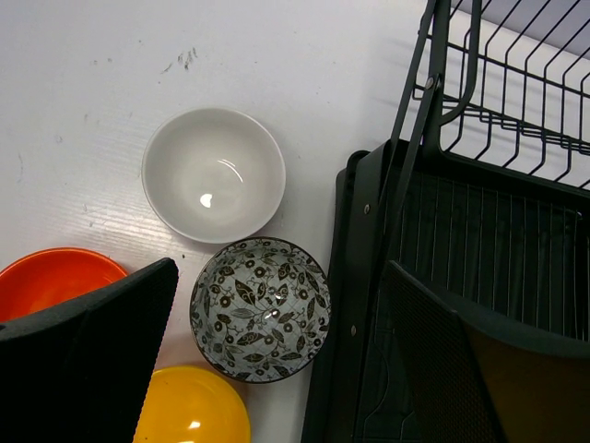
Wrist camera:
the grey leaf-patterned bowl at [261, 297] L-R distance from jaws: Left 26 millimeters.
side shift to align with the red-orange bowl at [48, 277]: Left 184 millimeters.
fingers to the grey leaf-patterned bowl at [261, 297] forward along the gripper's axis: 81 millimeters.
